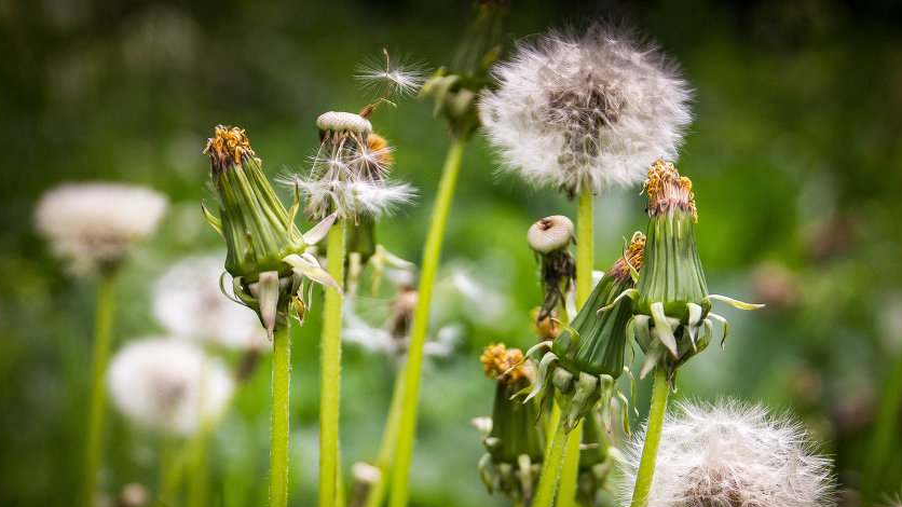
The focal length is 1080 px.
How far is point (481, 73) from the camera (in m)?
0.23
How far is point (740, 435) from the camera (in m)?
0.22
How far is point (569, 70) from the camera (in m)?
0.22
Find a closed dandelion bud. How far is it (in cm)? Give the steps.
Pixel: (673, 277)
Opposite edges: (668, 163), (673, 383)
Size in pixels = √((673 - 668)² + (383 - 163)²) = 220 px
True size ≈ 3.8 cm
Depth = focal length · true size / size in pixels = 1080 · 3.8 / 220 = 18.7 cm
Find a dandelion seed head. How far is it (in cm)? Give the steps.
Pixel: (732, 496)
Opposite edges: (623, 483), (828, 504)
Size in pixels = √((828 - 623)² + (504 - 483)²) = 206 px
True size ≈ 4.0 cm
Depth = focal length · true size / size in pixels = 1080 · 4.0 / 206 = 21.0 cm
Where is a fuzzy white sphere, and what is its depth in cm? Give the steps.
Pixel: (585, 110)
Opposite edges: (481, 115), (688, 103)
Size in pixels = √((688 - 481)² + (115 - 103)²) = 207 px
True size ≈ 4.2 cm
Depth = focal length · true size / size in pixels = 1080 · 4.2 / 207 = 21.9 cm
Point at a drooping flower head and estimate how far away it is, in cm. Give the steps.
Pixel: (259, 234)
Opposite edges: (220, 125), (300, 319)
Size in pixels = √((300 - 220)² + (319 - 125)²) = 210 px
True size ≈ 3.6 cm
Depth = focal length · true size / size in pixels = 1080 · 3.6 / 210 = 18.5 cm
